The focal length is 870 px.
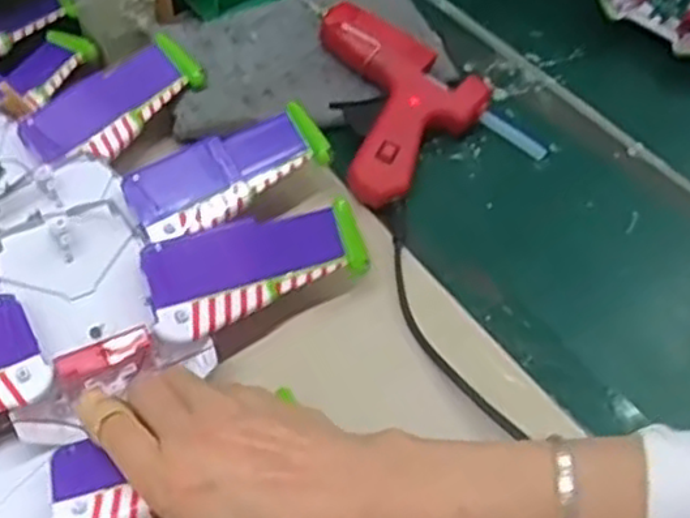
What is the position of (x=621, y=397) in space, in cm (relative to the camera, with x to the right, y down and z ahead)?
(13.8, 7.0, 46.6)

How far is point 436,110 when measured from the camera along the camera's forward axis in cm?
54.7

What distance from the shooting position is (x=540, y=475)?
34.4 cm

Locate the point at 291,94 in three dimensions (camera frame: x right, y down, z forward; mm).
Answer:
(-36, -106, 563)

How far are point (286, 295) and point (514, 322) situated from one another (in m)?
0.125

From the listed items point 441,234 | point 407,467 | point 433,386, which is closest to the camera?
point 407,467

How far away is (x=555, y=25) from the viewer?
0.617 m

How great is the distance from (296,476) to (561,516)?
0.329 feet

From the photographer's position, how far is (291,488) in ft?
1.140

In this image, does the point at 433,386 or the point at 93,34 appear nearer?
the point at 433,386

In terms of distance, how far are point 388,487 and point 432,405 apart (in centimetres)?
10.9

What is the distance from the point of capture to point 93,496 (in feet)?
1.230

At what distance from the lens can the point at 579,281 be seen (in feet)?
1.638

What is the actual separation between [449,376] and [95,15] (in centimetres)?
33.1

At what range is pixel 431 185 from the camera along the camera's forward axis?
1.759ft

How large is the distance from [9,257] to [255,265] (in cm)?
12.5

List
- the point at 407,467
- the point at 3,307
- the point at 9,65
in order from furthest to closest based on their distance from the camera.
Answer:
the point at 9,65, the point at 3,307, the point at 407,467

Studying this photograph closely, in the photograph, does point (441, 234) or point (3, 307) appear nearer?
point (3, 307)

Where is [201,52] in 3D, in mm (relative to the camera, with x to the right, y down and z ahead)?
(-95, -135, 560)

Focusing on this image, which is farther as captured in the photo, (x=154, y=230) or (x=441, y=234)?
(x=441, y=234)

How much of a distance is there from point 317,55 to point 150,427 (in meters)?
0.297

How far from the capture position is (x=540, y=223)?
52.7cm

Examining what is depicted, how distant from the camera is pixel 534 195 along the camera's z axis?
0.541 metres
